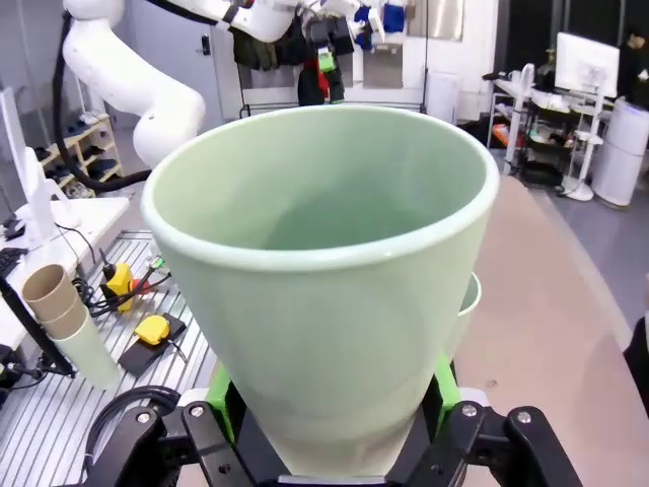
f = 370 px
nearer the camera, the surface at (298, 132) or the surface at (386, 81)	surface at (298, 132)
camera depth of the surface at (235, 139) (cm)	10
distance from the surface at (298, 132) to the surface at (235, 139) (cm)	2
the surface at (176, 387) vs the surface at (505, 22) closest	surface at (176, 387)
